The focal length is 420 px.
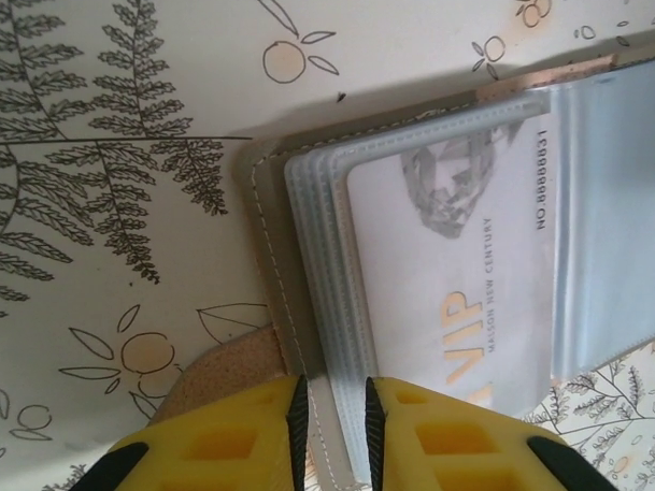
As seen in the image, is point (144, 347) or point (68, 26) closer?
point (68, 26)

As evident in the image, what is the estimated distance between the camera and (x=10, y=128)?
69mm

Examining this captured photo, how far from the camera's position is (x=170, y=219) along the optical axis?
3.26 inches

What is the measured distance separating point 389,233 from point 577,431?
14.1 centimetres

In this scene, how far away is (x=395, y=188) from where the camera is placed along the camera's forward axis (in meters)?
0.086

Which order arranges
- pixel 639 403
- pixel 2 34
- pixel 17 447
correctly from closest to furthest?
pixel 2 34 → pixel 17 447 → pixel 639 403

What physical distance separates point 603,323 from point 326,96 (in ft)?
0.392

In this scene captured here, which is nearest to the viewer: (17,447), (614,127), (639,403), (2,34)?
(2,34)

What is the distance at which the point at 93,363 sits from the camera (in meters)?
0.086

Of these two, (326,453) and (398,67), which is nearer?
(398,67)

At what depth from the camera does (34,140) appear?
70mm

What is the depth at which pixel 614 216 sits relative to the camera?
12.2 cm

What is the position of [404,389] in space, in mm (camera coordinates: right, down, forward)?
(15, 28, 81)

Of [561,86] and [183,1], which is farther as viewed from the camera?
[561,86]

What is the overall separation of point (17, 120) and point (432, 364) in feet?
0.326

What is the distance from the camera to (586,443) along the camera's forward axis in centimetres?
17.4

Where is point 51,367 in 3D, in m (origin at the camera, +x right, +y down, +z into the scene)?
(-0.055, 0.024, 0.083)

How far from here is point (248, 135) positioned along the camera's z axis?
3.28 inches

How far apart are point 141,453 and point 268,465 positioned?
1.9cm

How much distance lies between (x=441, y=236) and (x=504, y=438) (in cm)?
4.4

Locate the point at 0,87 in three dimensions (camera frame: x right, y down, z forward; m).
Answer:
(-0.052, -0.025, 0.067)

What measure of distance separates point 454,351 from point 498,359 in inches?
0.65

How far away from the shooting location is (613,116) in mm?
111
